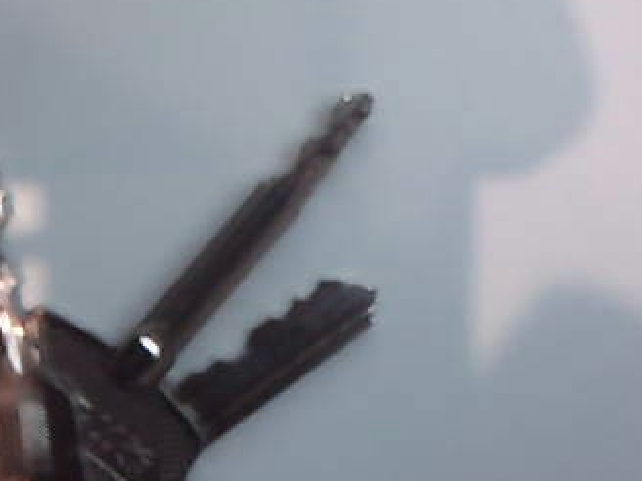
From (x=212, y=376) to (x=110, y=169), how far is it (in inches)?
1.14

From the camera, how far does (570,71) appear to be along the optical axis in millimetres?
118

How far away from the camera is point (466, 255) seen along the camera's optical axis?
0.12m

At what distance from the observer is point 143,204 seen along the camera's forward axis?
0.363 feet

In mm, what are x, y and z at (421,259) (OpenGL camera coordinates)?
(13, -2, -117)

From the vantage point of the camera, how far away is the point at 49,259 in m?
0.11

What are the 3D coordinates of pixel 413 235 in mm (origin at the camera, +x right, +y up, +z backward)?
(12, 1, -117)

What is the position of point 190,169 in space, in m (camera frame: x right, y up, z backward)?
(-0.016, 0.009, -0.111)

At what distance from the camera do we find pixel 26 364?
0.341 ft

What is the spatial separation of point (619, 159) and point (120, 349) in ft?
0.23

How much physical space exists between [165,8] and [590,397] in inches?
3.00

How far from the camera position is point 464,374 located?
12.0 centimetres

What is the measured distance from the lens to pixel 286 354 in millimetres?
113

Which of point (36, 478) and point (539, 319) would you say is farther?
point (539, 319)

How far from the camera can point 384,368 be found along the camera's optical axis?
11.8 cm

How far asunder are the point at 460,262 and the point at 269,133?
3.1cm

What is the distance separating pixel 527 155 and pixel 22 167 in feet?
0.21

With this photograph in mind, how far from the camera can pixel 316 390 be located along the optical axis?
0.384ft

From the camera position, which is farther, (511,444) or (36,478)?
(511,444)

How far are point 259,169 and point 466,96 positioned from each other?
29mm
